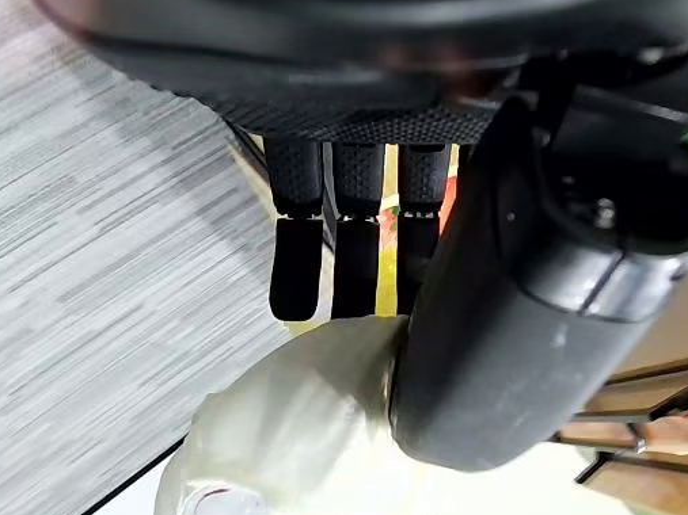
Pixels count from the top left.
Less than 0.57 m from the camera: is that where pixel 72,287 is?
nope
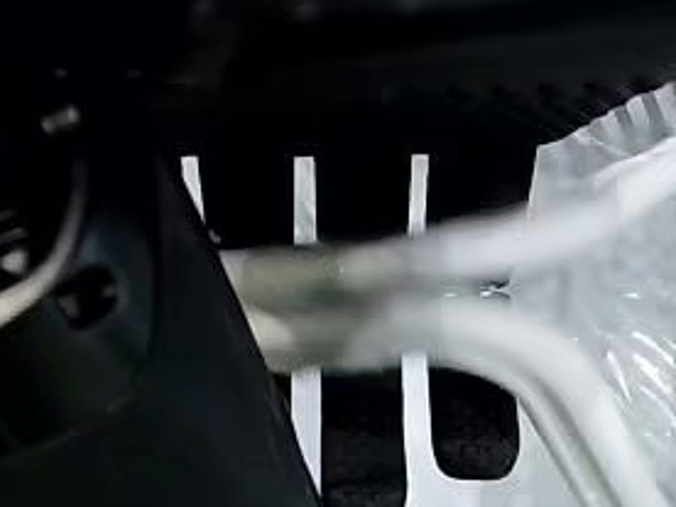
Less than 0.2 m from the camera: is that where pixel 598,216 is?
yep
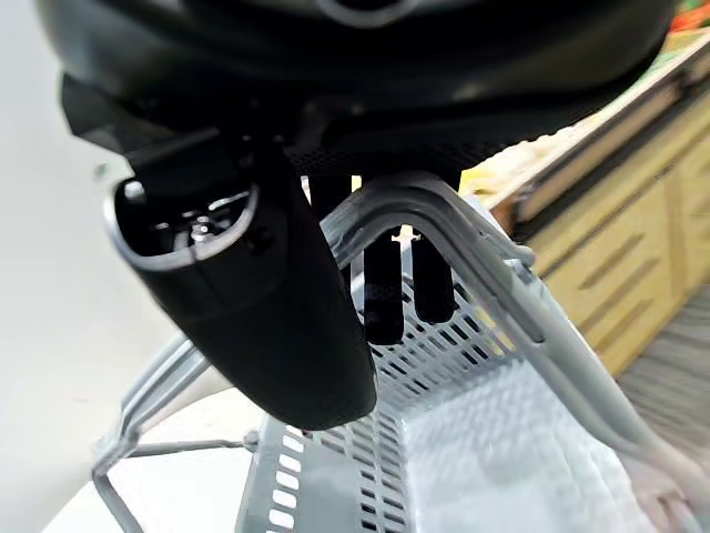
Less than 0.039 m from the camera: is that where pixel 483,275 is?
nope
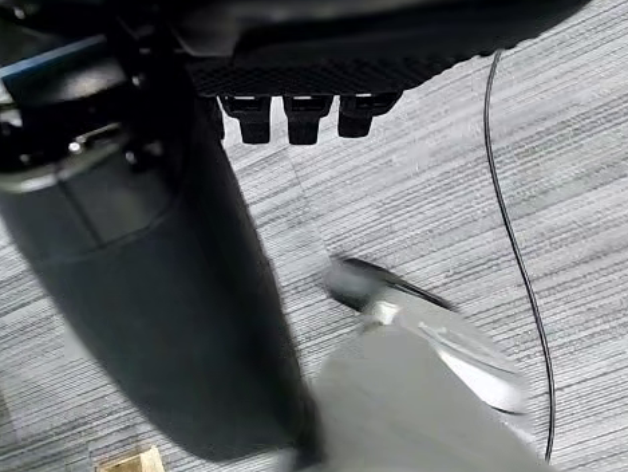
Less than 0.28 m from the camera: is that where pixel 514,260 is?
nope
